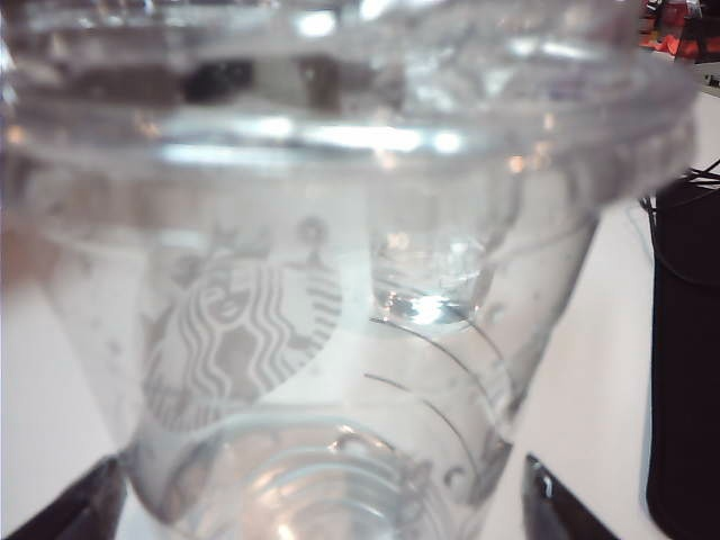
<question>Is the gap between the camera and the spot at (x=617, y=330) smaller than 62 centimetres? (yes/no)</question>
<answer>yes</answer>
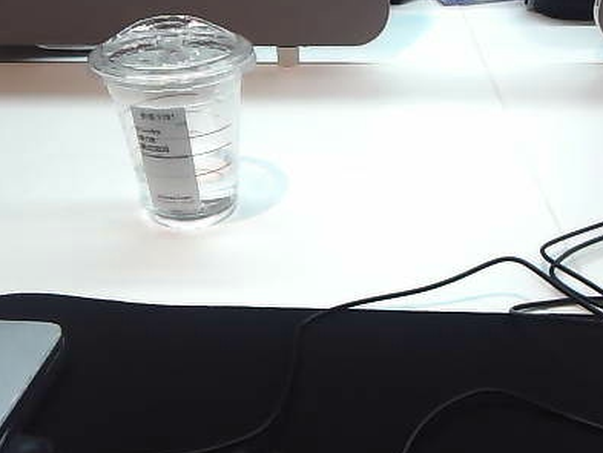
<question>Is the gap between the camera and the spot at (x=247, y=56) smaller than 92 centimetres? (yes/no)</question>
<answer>yes</answer>
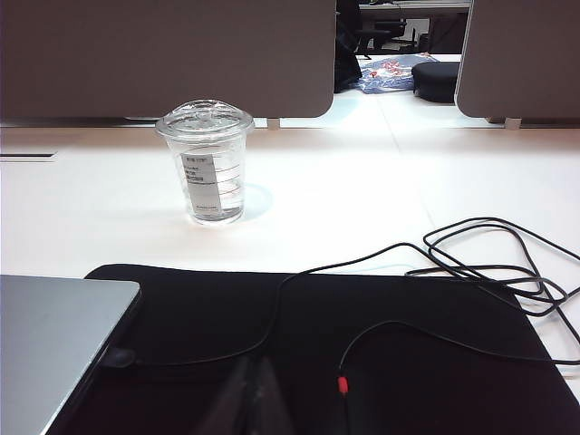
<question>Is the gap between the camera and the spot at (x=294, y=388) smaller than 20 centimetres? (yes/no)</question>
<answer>no</answer>
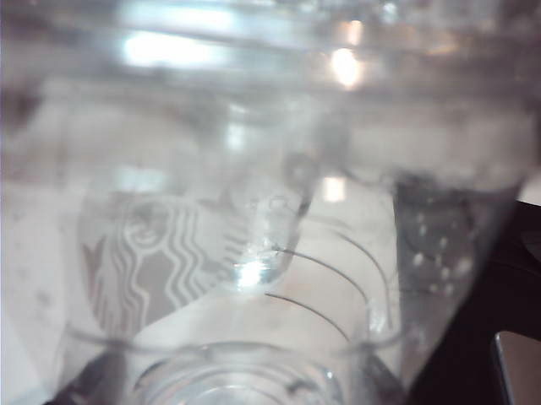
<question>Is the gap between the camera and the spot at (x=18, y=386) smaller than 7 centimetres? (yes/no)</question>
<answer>no</answer>
